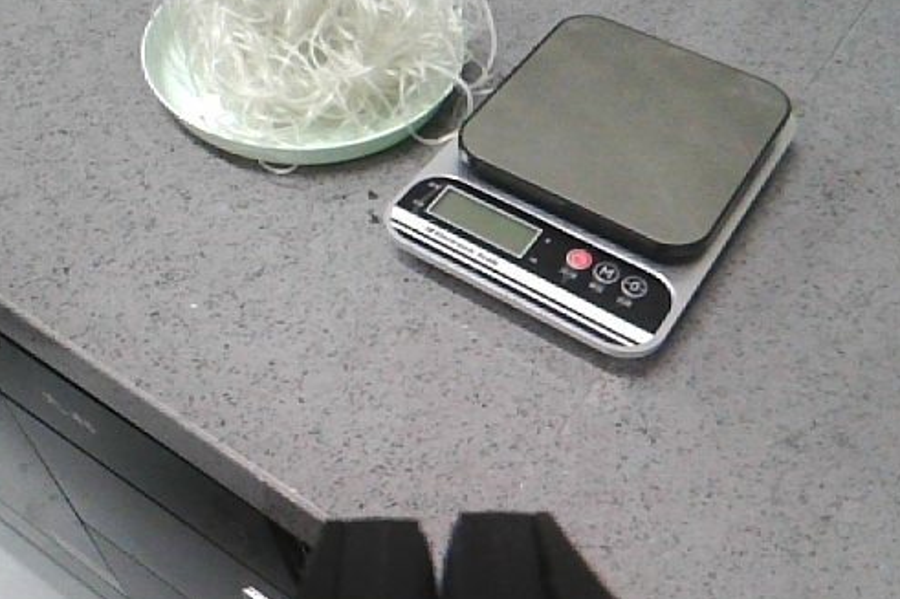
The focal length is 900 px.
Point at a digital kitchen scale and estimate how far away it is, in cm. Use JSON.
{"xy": [592, 191], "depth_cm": 43.3}
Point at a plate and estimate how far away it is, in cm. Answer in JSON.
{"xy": [200, 112], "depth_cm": 49.5}
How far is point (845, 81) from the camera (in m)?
0.549
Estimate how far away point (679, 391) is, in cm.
40.9
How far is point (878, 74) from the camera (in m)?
0.554
